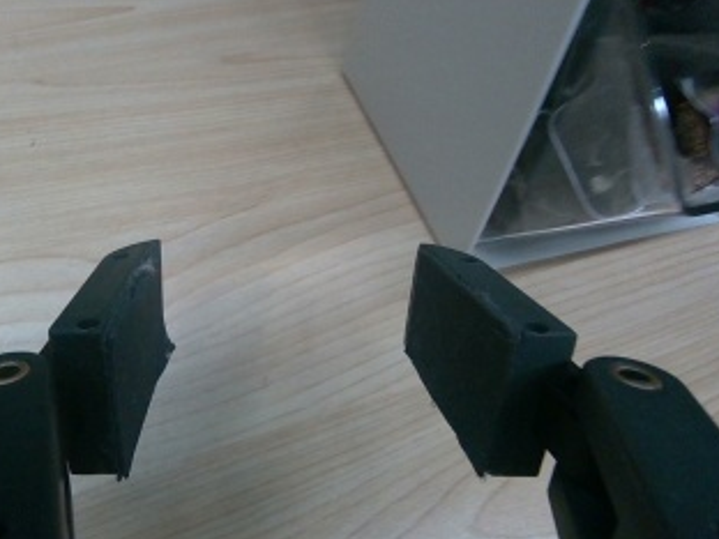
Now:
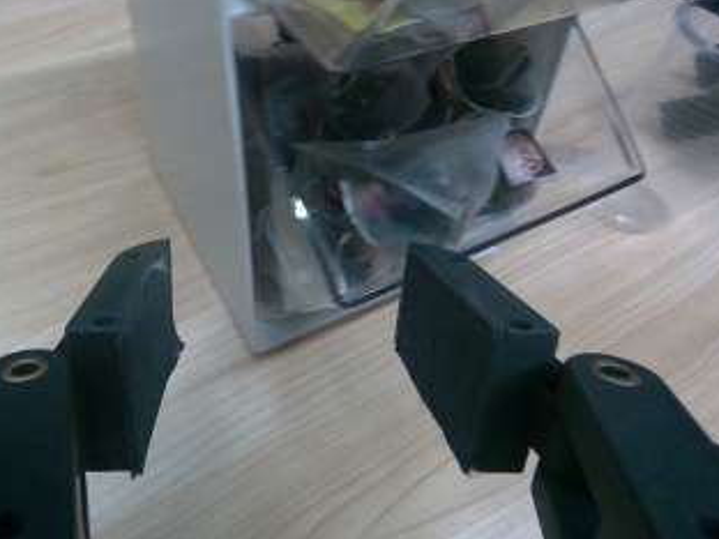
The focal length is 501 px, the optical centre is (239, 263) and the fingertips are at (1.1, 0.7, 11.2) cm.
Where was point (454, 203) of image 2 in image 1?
out of view
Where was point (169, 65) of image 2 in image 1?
out of view
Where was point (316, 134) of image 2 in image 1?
[637, 31]
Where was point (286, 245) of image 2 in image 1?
[579, 149]
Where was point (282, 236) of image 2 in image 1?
[573, 139]
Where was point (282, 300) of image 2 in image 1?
[519, 221]
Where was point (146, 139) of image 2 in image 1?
[333, 46]
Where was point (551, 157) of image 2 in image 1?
out of view
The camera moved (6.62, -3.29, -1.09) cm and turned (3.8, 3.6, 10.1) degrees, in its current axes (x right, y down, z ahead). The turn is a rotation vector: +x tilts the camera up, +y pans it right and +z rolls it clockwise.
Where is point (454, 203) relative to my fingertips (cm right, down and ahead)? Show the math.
In image 1: out of view, so can't triangulate
Depth by eye ≈ 13.6 cm
Right of the camera = (x - centre x) * depth / focal length = (454 - 239) * 13.6 / 501 = 5.8 cm
Down from the camera = (y - centre y) * depth / focal length = (203 - 263) * 13.6 / 501 = -1.6 cm
Offset = (right, down, depth) - fingertips = (5.8, -1.6, 13.6) - (1.1, 0.7, 11.2) = (4.7, -2.3, 2.4) cm
Between the fingers? no
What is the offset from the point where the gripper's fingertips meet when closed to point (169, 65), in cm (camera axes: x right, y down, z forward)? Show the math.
In image 1: out of view, so can't triangulate
Depth by eye ≈ 17.8 cm
Right of the camera = (x - centre x) * depth / focal length = (169 - 239) * 17.8 / 501 = -2.5 cm
Down from the camera = (y - centre y) * depth / focal length = (65 - 263) * 17.8 / 501 = -7.0 cm
Offset = (right, down, depth) - fingertips = (-2.5, -7.0, 17.8) - (1.1, 0.7, 11.2) = (-3.6, -7.7, 6.6) cm
Between the fingers? no
